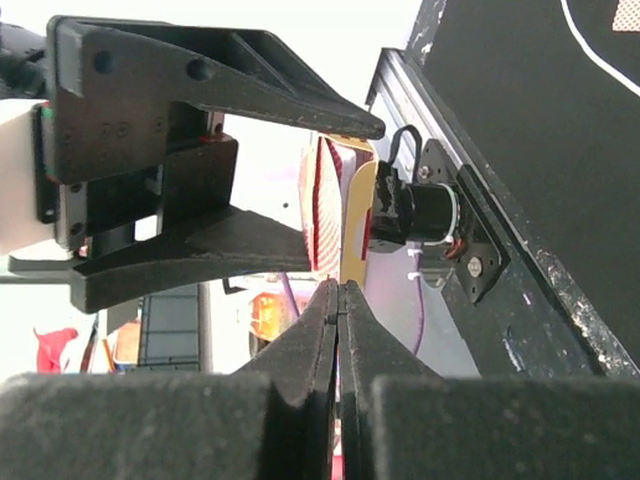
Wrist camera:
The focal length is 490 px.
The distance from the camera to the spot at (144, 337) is 250 cm.
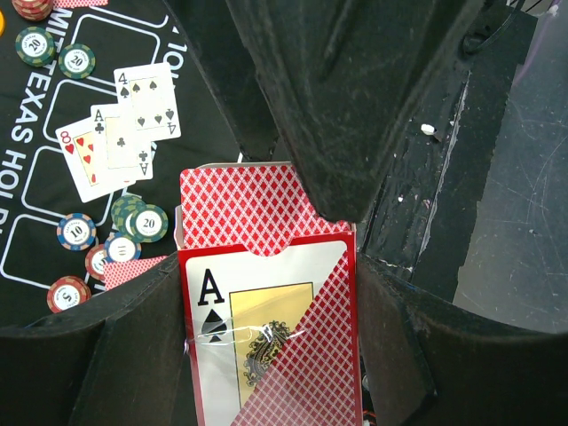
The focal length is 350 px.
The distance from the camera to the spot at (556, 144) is 42 cm.
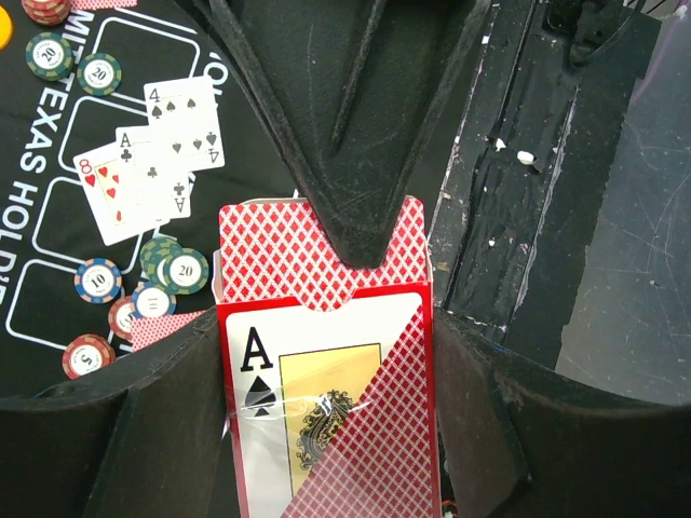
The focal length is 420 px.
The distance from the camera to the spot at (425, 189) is 40 cm.
